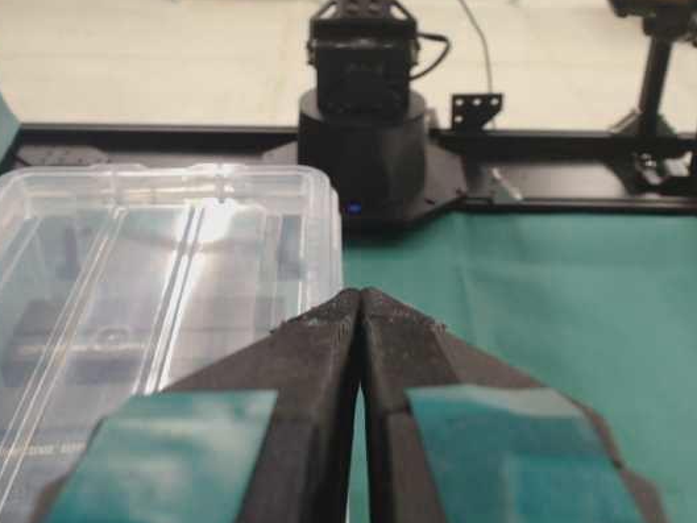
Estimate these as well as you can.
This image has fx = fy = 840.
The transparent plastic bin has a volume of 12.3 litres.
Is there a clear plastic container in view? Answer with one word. Yes
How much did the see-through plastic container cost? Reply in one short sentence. I can't tell its price from the photo.
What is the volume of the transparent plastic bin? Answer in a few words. 12.3 litres
Between the spot at pixel [223, 316] and the spot at pixel [254, 27], which is further from where the shot was taken? spot at pixel [254, 27]
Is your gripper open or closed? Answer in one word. Closed
depth from camera for the spot at [139, 269]
In cm, please. 49.6
